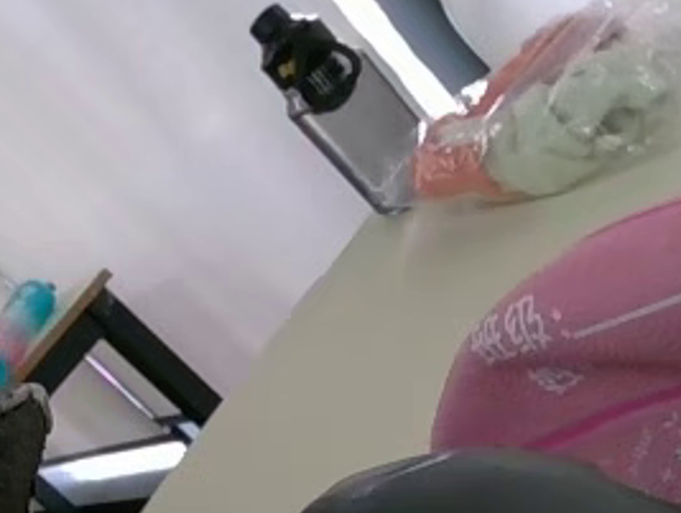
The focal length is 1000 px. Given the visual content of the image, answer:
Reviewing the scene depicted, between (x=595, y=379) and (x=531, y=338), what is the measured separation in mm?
21

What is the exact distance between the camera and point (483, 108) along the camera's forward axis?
0.784 m

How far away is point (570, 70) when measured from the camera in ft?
2.328

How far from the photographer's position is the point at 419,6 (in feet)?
3.635

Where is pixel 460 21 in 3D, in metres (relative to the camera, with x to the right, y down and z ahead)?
(0.128, -0.251, 1.109)

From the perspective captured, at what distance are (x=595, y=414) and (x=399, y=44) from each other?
2.924 feet

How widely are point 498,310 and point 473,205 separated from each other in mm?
528

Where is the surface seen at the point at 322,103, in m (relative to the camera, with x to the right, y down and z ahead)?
(-0.017, -0.134, 0.904)

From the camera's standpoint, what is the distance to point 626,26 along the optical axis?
678 millimetres

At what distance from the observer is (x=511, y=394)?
0.289 meters

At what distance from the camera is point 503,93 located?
77.3 cm

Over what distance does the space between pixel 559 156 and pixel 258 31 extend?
0.357 metres

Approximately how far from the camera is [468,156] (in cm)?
73.6

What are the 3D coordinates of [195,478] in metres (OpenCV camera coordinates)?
(-0.121, 0.184, 0.808)

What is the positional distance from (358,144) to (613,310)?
0.670 meters

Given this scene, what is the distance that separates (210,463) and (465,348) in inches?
21.42

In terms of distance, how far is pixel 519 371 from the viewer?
0.932ft

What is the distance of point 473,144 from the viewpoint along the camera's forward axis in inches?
29.06
